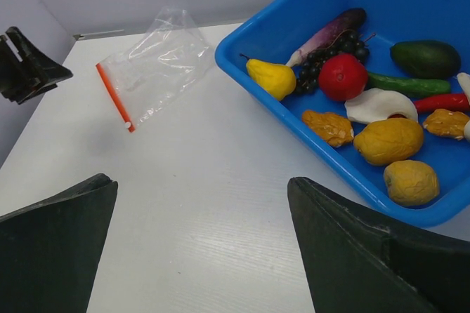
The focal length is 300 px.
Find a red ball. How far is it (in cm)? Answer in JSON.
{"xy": [343, 77], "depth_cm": 45.2}
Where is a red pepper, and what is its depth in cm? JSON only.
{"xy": [452, 102], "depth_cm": 41.6}
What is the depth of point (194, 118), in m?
0.612
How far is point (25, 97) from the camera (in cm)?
50.0
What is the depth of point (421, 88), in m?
0.442
